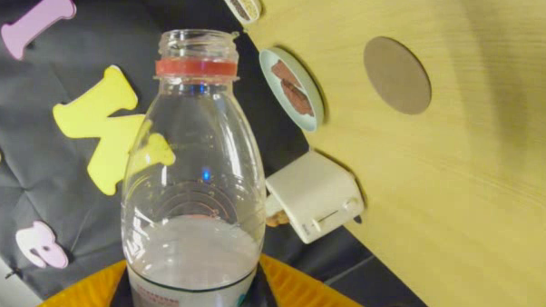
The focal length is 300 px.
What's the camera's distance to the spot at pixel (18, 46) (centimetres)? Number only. 58.3
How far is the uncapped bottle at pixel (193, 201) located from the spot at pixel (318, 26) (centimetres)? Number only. 36.0
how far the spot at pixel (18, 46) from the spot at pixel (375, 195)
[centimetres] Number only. 102.6
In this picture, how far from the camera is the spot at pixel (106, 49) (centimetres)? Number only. 64.8
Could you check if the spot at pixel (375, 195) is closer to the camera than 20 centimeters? No
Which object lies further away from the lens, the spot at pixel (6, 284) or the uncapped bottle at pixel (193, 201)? spot at pixel (6, 284)
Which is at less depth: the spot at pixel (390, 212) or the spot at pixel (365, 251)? spot at pixel (390, 212)
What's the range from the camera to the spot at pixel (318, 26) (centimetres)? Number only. 37.0
